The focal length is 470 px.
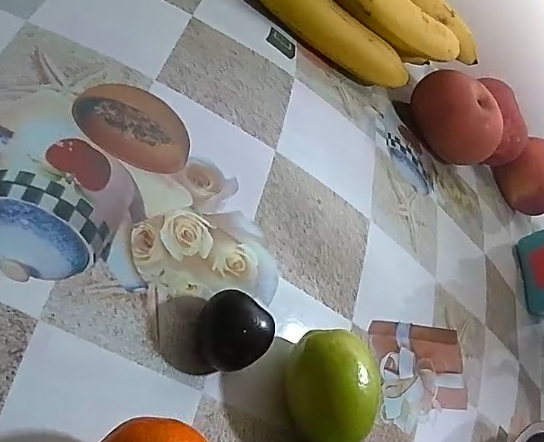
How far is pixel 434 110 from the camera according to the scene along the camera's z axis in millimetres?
330

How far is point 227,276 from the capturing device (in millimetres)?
192

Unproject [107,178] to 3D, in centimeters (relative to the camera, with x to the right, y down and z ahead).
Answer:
(-6.3, -1.8, 17.6)

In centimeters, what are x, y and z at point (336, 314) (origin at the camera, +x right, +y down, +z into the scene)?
(3.2, 4.4, 22.3)

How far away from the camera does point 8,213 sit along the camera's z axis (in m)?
0.15

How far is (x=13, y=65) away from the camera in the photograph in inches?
6.72

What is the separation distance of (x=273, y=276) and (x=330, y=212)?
0.06m

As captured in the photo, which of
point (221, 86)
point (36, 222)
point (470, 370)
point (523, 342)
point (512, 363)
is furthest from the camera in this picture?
point (523, 342)

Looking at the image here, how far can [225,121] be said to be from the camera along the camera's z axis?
225 mm

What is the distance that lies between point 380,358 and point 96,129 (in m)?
0.17

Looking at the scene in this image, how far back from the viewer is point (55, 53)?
185 millimetres

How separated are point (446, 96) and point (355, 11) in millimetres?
89

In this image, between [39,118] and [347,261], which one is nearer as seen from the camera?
[39,118]

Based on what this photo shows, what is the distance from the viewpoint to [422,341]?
0.26 m

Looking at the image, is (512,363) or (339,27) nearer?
(339,27)

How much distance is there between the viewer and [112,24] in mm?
210

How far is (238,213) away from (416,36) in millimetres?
199

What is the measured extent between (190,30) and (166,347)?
0.17 meters

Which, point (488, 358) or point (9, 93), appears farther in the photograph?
point (488, 358)

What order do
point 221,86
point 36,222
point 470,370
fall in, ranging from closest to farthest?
point 36,222 → point 221,86 → point 470,370

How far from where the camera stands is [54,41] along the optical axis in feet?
0.61

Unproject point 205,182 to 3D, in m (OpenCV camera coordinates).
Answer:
(-0.028, -0.017, 0.204)

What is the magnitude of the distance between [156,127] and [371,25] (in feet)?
0.60
